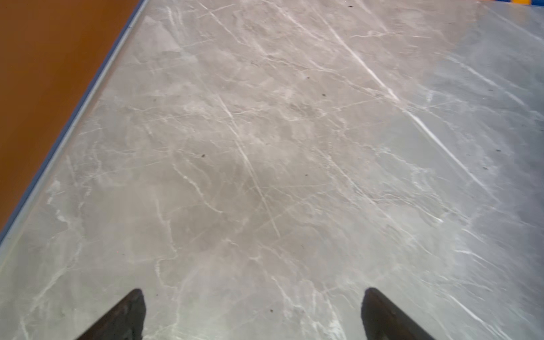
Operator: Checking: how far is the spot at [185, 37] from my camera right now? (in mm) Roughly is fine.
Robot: 347
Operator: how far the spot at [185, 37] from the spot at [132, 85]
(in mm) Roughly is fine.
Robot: 110
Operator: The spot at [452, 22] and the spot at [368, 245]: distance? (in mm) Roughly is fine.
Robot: 361
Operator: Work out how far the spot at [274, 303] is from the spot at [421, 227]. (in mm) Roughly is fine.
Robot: 170
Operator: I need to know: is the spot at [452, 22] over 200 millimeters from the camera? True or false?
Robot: true
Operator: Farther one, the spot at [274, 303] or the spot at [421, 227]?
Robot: spot at [421, 227]
